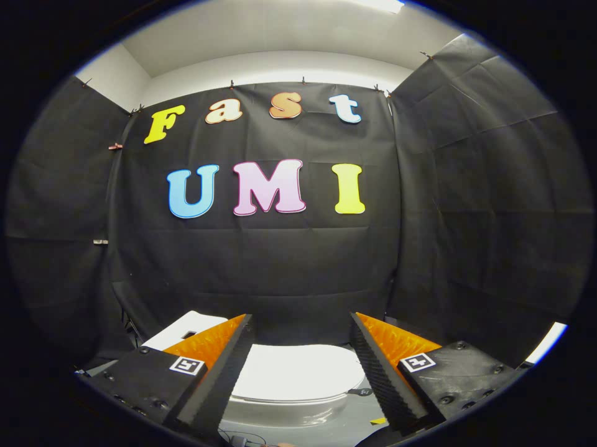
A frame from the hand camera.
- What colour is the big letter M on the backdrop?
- The letter M is pinkish purple.
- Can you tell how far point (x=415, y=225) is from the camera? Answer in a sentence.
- The z-distance from the camera to point (x=415, y=225) is 95.8 centimetres.
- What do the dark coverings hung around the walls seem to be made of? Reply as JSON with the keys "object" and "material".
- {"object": "dark wall coverings", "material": "fabric"}
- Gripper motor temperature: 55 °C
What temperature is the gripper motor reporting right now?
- The gripper motor is reporting 55 °C.
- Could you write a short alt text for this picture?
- A fisheye view past two gripper jaws toward a dark backdrop decorated with colourful letters spelling "Fast UMI".
